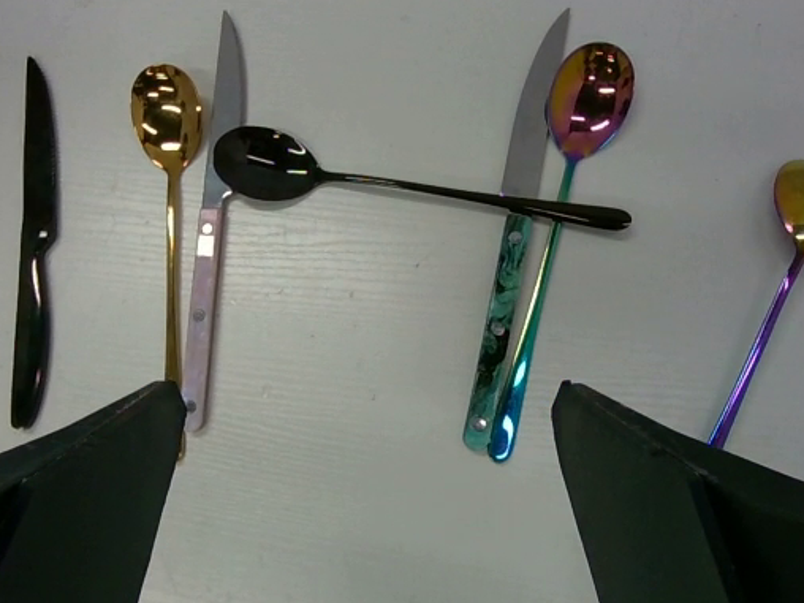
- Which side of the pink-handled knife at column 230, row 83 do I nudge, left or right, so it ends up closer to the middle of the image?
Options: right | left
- left
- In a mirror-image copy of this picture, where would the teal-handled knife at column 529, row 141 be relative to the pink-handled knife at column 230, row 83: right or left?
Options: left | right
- left
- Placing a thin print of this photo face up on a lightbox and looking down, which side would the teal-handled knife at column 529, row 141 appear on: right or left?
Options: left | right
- right
